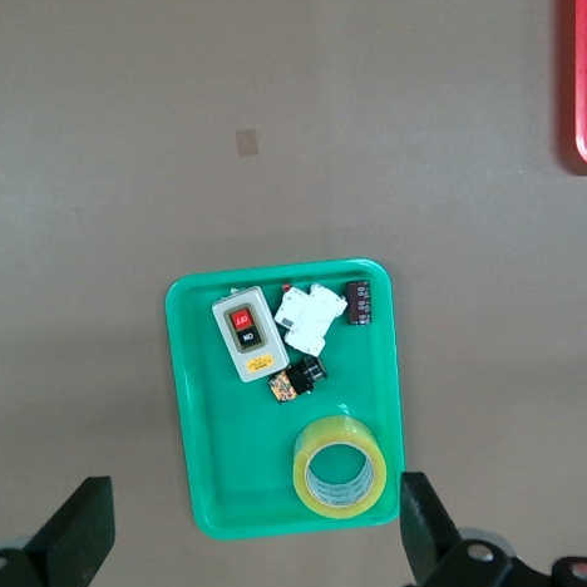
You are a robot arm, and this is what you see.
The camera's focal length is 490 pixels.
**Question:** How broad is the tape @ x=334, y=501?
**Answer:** 10.8 centimetres.

